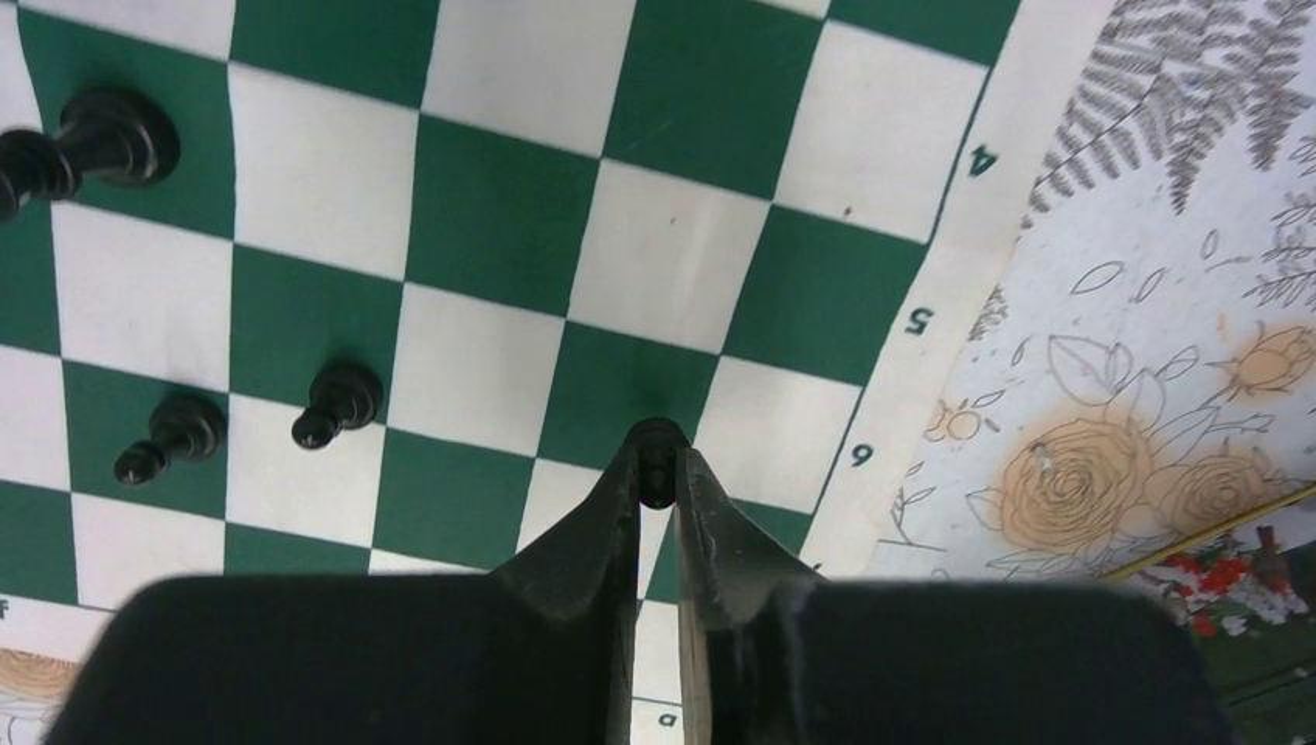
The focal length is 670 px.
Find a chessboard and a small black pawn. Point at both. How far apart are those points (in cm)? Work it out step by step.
Chessboard: at (596, 210), depth ≈ 14.5 cm
Small black pawn: at (190, 427), depth ≈ 15.5 cm
Gap in the image plane ≈ 10.7 cm
Depth gap = 15.5 - 14.5 = 1.0 cm
Distance = √(gap in the image plane² + depth gap²) = √(10.7² + 1.0²) = 10.7 cm
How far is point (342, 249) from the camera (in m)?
0.15
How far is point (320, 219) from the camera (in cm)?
14.4
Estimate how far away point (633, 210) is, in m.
0.15
